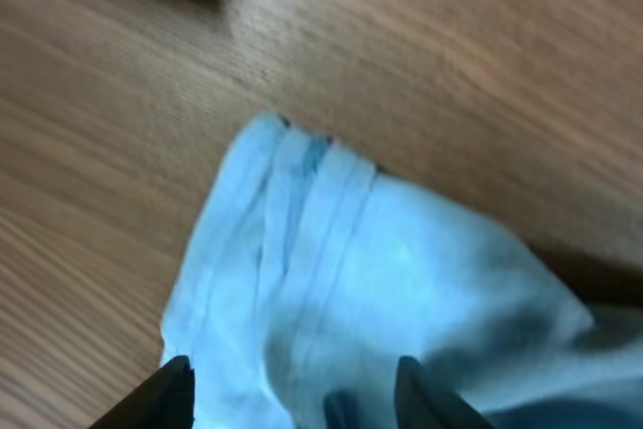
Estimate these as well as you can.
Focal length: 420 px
Measured sideways from the fingers, the position of the blue cloth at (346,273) is 0.6 inches to the right.
Projected onto the approach axis, the distance from the fingertips to the blue cloth comes to 1.6 inches.
Aligning the fingers with the blue cloth, as seen in the wrist camera, takes a vertical move of 0.1 inches up.
